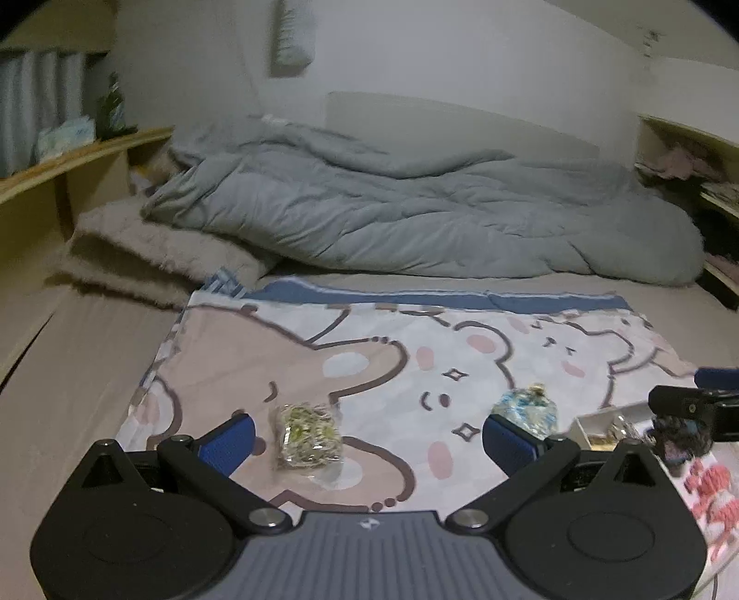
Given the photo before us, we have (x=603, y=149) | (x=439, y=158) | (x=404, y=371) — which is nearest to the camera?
(x=404, y=371)

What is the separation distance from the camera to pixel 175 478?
0.255 feet

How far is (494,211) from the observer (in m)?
0.857

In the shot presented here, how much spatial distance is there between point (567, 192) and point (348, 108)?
80.3 centimetres

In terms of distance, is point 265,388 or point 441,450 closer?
point 441,450

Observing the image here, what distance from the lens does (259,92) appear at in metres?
0.922

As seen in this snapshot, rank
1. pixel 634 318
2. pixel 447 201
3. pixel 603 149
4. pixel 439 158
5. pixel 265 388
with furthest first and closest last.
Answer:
pixel 603 149
pixel 439 158
pixel 447 201
pixel 634 318
pixel 265 388

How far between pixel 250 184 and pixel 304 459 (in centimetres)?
53.9

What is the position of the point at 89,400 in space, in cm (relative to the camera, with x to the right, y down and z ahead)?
(-40.7, 9.2, 37.3)

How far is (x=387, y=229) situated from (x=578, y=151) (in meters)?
1.079

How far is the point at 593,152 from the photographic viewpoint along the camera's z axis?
1115 mm

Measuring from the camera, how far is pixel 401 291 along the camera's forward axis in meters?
0.679

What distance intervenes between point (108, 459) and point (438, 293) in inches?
25.59

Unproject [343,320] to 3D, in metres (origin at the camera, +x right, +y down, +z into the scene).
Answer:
(-0.041, -0.028, 0.556)

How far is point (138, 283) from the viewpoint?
1.851 feet

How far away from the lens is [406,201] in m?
0.808

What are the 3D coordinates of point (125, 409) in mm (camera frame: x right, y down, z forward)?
(-337, 99, 383)

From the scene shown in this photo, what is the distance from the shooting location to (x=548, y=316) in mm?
624

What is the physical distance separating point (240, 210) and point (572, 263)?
83.4 centimetres

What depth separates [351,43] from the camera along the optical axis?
85.3cm

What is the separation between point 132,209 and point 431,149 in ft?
3.032

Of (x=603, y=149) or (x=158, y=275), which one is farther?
(x=603, y=149)
